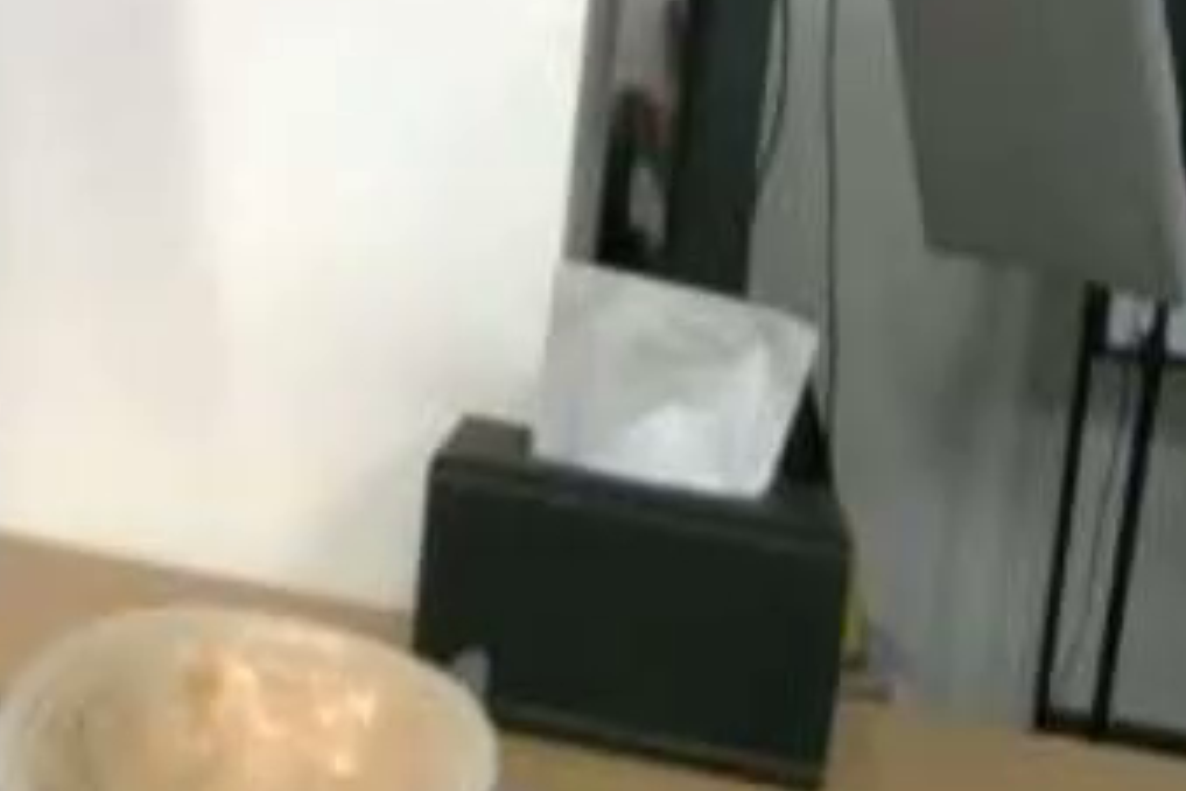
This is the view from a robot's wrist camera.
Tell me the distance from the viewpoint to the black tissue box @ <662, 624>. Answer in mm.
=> 777 mm.
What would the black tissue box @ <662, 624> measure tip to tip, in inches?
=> 7.5 in.
